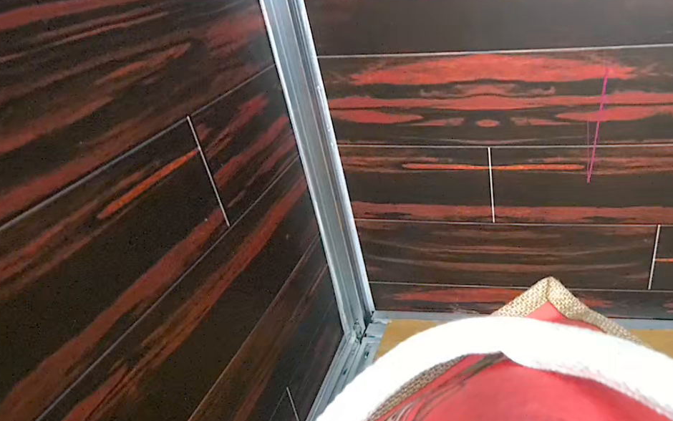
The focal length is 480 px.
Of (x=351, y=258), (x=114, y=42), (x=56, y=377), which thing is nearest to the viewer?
(x=56, y=377)

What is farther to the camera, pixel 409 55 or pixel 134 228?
pixel 409 55

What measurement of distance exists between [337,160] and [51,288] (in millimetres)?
368

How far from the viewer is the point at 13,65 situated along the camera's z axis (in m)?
0.362

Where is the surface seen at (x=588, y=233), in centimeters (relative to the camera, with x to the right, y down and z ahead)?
(33.7, 2.9, 58.7)

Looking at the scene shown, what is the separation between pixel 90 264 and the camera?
41.0 cm

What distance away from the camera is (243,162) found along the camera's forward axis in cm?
56.8

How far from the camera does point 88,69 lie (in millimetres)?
406

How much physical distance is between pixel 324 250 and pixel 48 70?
41.8 centimetres

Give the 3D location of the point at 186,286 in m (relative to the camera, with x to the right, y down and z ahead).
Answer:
(-0.128, 0.067, 0.495)

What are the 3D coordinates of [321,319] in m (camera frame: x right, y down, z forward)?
(-0.015, 0.150, 0.730)

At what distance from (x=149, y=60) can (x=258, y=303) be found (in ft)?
0.859

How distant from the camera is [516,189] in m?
0.598

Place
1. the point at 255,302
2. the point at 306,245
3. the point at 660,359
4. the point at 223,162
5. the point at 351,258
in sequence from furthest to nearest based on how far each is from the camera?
1. the point at 351,258
2. the point at 306,245
3. the point at 255,302
4. the point at 223,162
5. the point at 660,359

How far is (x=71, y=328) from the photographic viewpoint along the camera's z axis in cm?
39.8

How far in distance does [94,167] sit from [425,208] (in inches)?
15.24

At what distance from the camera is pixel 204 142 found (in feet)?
1.687

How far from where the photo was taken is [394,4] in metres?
0.552

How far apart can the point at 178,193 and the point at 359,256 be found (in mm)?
326

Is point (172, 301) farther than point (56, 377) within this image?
Yes

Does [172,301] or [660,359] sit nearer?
[660,359]

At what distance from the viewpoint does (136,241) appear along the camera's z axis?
1.459 ft

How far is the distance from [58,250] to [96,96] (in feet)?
0.348
